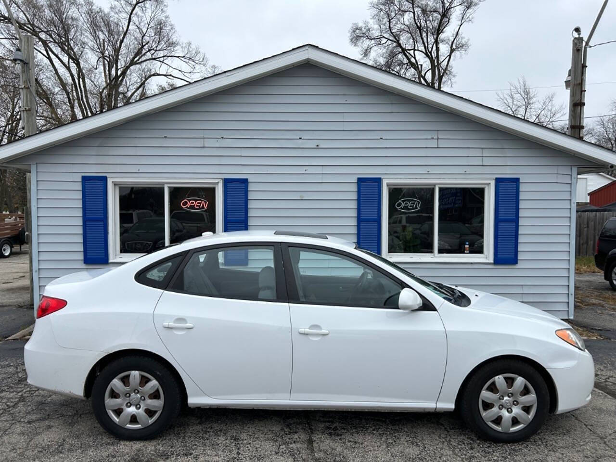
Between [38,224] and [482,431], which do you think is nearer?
[482,431]

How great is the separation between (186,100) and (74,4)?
23.9 m

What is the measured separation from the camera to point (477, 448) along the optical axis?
3.32 metres

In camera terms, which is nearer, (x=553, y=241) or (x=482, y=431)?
(x=482, y=431)

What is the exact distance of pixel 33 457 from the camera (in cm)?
320

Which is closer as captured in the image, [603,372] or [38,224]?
[603,372]

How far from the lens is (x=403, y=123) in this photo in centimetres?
717

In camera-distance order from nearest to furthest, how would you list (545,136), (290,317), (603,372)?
1. (290,317)
2. (603,372)
3. (545,136)

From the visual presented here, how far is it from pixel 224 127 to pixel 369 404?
513 cm

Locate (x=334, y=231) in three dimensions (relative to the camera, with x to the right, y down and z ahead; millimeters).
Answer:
(431, 12, 7227)

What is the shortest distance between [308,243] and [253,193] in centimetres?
380

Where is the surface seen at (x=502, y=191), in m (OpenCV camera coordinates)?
(3.11, -0.63, 7.16)

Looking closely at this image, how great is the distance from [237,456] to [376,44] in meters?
28.8

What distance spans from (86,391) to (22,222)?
20.4m

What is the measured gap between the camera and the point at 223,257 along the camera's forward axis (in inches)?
138

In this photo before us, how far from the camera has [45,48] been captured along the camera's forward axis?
79.4ft

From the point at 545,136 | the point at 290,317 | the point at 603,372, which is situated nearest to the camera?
the point at 290,317

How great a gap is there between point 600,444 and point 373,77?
17.8ft

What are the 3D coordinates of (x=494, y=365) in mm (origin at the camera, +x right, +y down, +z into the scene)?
(1381, 997, 3309)

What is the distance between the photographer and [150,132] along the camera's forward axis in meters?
7.07

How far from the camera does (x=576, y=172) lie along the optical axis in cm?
723

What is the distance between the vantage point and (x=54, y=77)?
2452 centimetres

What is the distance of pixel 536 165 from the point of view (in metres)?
7.18
